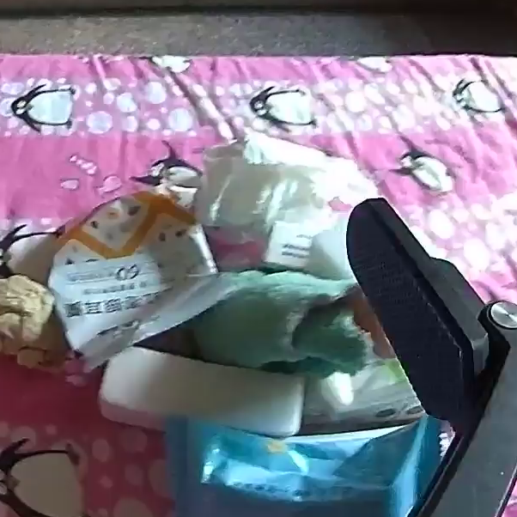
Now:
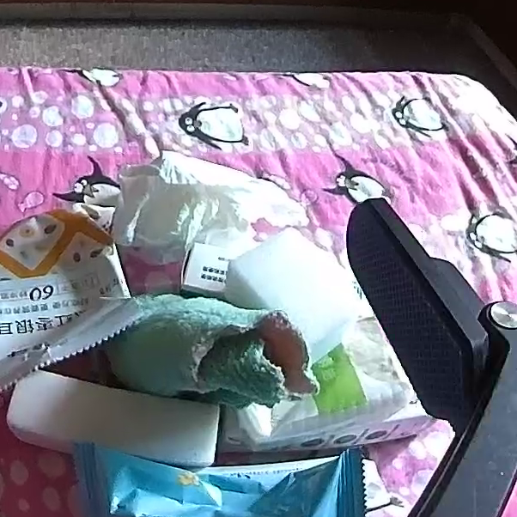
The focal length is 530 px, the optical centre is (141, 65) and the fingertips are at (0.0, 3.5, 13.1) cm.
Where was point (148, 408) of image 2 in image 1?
[235, 381]
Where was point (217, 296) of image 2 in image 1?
[301, 270]
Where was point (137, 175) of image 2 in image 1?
[221, 156]
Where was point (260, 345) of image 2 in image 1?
[350, 313]
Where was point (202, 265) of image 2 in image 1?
[282, 243]
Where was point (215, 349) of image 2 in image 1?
[308, 317]
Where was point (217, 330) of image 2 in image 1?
[310, 299]
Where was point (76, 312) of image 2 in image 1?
[164, 290]
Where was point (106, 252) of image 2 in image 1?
[191, 231]
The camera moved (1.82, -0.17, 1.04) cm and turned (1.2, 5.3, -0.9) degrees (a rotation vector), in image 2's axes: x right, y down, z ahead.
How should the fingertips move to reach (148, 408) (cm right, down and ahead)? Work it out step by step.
Match in image 1: (235, 381)
Lens distortion: too large to triangulate
Estimated depth: about 18.9 cm
Right of the camera: about 0.3 cm
Down from the camera: about 14.4 cm
From the fingertips = (right, down, depth) - fingertips = (0.3, 14.4, 18.9) - (0.0, 3.5, 13.1) = (0.3, 10.9, 5.8) cm
Between the fingers? no
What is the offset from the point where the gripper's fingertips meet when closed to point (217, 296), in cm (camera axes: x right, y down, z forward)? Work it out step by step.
Match in image 1: (301, 270)
Lens distortion: too large to triangulate
Estimated depth: about 24.3 cm
Right of the camera: about 3.8 cm
Down from the camera: about 11.5 cm
From the fingertips = (right, down, depth) - fingertips = (3.8, 11.5, 24.3) - (0.0, 3.5, 13.1) = (3.8, 8.0, 11.2) cm
Between the fingers? no
